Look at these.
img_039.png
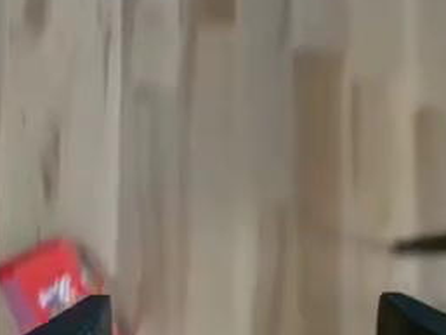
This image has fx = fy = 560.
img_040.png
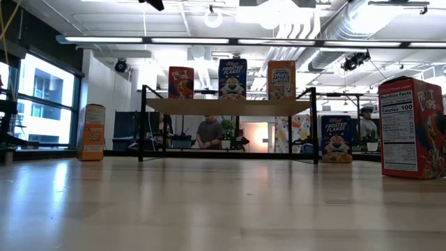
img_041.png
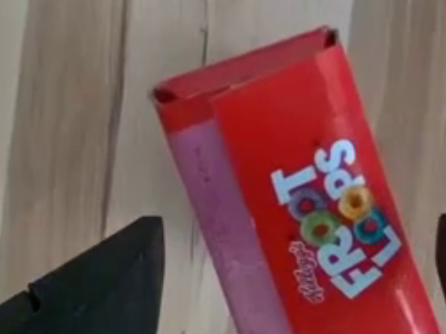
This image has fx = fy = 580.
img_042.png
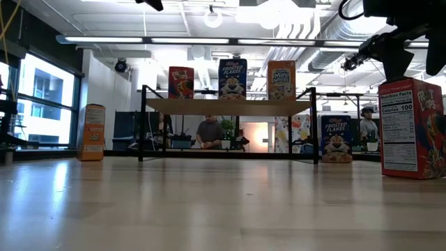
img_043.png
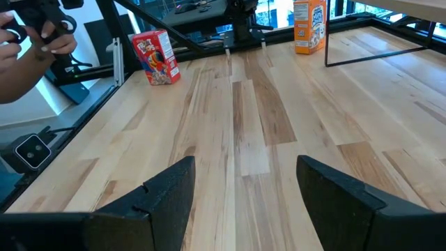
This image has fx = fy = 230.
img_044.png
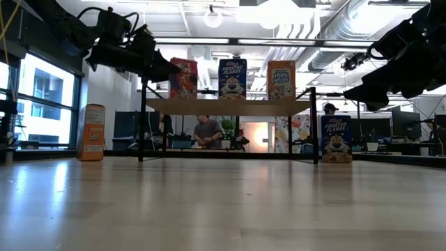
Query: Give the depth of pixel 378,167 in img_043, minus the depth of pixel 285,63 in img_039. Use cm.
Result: -19.8
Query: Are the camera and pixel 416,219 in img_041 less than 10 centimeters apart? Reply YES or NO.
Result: NO
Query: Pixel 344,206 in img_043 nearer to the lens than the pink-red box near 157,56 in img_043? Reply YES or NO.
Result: YES
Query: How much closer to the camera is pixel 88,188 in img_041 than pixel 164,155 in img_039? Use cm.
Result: 18.1
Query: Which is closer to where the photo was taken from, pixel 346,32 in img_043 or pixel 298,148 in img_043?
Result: pixel 298,148 in img_043
